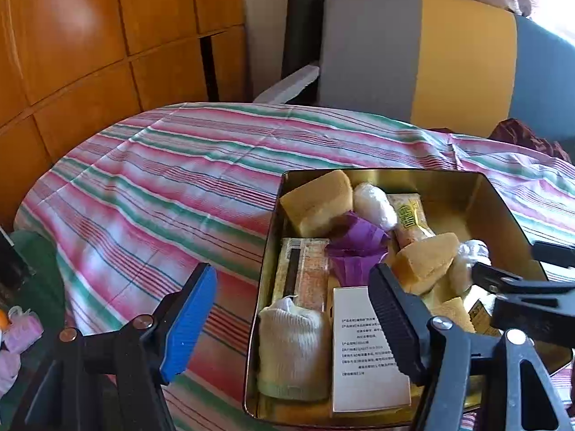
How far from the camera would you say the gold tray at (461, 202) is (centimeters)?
About 33.7 cm.
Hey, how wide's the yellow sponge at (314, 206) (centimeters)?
Somewhere near 7.5 cm.
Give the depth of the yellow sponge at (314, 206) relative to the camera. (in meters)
0.293 m, roughly.
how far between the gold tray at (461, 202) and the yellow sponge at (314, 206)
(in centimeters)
I get 21.9 cm.
